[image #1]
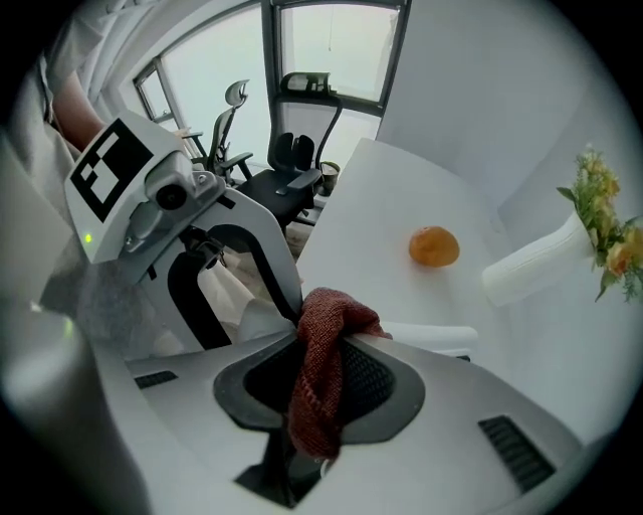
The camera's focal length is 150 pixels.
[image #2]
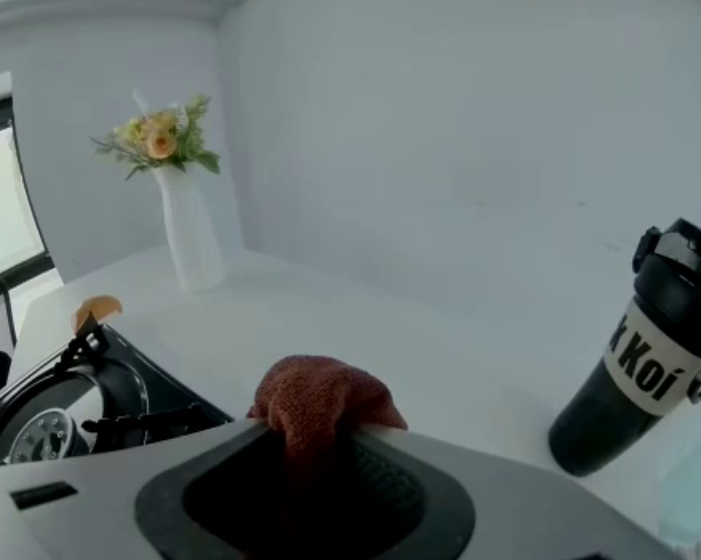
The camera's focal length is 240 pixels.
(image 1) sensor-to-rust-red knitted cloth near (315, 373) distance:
8.0 centimetres
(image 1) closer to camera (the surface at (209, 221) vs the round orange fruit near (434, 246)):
the surface at (209, 221)
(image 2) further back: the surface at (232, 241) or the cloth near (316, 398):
the surface at (232, 241)
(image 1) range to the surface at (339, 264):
23.3 centimetres
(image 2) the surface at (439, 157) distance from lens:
67.3 centimetres
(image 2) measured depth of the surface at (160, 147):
24.6 centimetres
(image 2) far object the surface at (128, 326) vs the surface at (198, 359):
the surface at (128, 326)
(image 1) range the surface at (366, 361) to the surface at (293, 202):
91.7 centimetres
